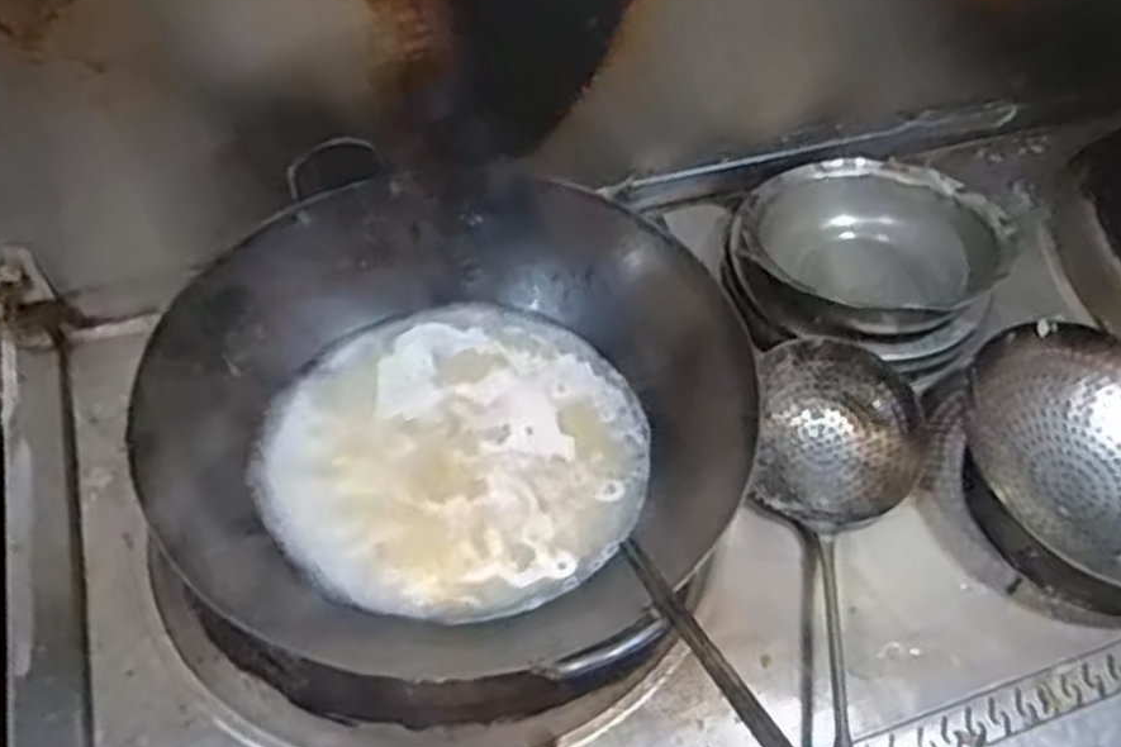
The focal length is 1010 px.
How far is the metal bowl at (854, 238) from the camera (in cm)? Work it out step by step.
Edges: (730, 231), (1010, 261)
True span ≈ 32.2 cm
Span in the image = √((1010 − 730)² + (261 − 231)²) = 282 px
Depth = focal length × true span / span in the image = 1010 × 32.2 / 282 = 115.3 cm
